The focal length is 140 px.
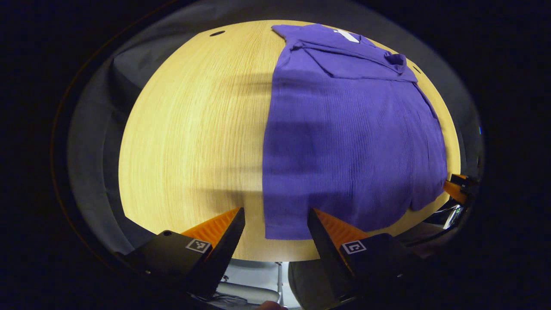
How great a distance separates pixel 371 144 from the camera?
0.497 ft

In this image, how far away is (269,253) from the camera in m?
0.15

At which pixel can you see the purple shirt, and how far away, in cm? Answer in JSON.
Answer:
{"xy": [349, 133], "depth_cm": 15.5}

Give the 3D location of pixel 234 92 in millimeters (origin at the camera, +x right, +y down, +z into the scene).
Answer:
(-57, -108, 169)

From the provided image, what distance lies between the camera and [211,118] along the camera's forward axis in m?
0.17

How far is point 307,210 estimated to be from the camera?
0.15m

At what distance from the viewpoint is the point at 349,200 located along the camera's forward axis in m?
0.15

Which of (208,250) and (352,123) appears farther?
(352,123)

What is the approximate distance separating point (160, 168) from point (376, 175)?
31.7cm

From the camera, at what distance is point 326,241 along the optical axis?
82 millimetres

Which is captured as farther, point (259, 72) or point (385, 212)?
point (259, 72)

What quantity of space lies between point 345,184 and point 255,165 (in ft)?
0.36

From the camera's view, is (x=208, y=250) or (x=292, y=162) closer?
(x=208, y=250)

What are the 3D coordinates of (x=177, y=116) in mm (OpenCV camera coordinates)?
(-153, -76, 168)

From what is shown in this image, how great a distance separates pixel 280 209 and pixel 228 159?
90 mm

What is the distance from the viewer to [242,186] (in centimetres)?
15.6

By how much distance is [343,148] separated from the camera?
0.15 m

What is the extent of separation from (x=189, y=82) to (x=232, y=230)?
0.27 meters
